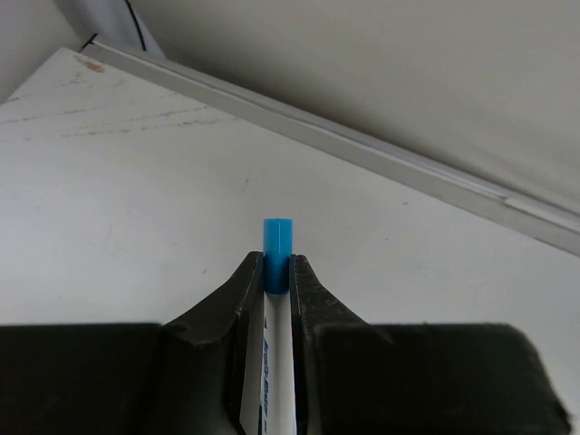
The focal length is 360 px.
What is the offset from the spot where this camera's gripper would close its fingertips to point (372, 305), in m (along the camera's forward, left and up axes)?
(0.146, -0.072, -0.053)

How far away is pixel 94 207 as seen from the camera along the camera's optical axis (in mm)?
339

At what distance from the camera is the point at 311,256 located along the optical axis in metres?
0.314

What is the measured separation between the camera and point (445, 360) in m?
0.032

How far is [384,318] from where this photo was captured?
0.957ft

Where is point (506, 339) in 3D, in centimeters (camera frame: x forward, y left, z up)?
(3.4, -2.0, -1.1)

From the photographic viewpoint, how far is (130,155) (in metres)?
0.362

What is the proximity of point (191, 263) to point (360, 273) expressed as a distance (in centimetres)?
14.8

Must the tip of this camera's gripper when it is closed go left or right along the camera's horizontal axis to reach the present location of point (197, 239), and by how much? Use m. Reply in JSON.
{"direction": "left", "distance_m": 0.081}

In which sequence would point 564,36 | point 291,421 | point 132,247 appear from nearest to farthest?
point 291,421, point 564,36, point 132,247

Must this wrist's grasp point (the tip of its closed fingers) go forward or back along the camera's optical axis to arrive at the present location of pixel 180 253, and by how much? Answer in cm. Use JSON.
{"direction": "forward", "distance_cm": 16.9}

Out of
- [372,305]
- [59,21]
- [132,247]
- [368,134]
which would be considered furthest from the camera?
[59,21]

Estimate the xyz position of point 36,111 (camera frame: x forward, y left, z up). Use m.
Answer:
(0.388, 0.283, 0.122)

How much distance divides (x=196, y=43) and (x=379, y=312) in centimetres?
37.8

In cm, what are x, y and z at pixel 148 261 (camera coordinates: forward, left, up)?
(31.6, 12.9, -3.5)

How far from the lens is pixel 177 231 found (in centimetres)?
32.7

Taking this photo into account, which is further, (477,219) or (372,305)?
(477,219)

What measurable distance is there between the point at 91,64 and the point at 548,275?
525mm

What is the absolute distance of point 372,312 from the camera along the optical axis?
29.4 cm

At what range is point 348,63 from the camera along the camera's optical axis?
1.047 ft

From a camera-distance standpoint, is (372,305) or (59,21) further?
(59,21)

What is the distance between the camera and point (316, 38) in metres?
0.313

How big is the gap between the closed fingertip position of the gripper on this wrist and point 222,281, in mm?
171

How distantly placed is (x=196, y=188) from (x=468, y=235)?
258mm

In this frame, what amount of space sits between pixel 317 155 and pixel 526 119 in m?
0.178

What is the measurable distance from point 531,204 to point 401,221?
130 millimetres

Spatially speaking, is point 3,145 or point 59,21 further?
point 59,21
